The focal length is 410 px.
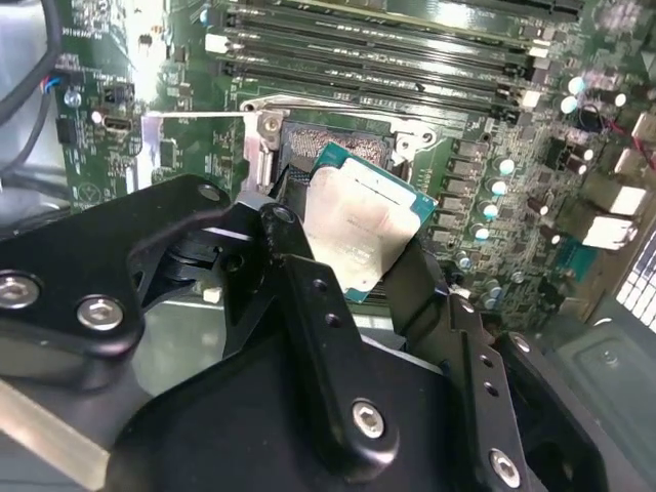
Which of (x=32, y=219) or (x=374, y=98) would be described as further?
(x=32, y=219)

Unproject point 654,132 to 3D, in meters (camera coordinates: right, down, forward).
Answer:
(0.167, -0.056, 0.204)

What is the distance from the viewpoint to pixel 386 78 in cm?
20.2

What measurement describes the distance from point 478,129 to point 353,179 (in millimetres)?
112

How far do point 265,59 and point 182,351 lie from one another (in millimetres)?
156

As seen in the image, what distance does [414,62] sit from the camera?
0.650 ft

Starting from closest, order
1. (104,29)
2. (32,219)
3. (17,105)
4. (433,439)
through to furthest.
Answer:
(433,439), (17,105), (104,29), (32,219)

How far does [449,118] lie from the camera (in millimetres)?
213

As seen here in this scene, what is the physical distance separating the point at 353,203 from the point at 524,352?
0.233 feet

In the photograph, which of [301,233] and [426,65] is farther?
[426,65]

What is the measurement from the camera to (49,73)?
7.62 inches

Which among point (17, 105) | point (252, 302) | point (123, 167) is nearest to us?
point (252, 302)

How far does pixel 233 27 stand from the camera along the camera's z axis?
0.183 m

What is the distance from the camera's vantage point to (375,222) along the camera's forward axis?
148 mm

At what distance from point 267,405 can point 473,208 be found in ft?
0.660

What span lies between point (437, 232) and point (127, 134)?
17.8cm

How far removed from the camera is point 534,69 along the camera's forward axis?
186 millimetres

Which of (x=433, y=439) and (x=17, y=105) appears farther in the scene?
(x=17, y=105)

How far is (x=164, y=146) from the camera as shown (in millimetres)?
215

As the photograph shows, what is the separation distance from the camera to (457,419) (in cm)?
8.0

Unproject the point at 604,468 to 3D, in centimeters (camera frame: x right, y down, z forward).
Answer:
(5.8, 4.8, 8.4)

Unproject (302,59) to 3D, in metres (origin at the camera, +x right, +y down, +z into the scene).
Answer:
(-0.011, -0.089, 0.196)

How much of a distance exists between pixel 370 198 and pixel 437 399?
0.245 ft
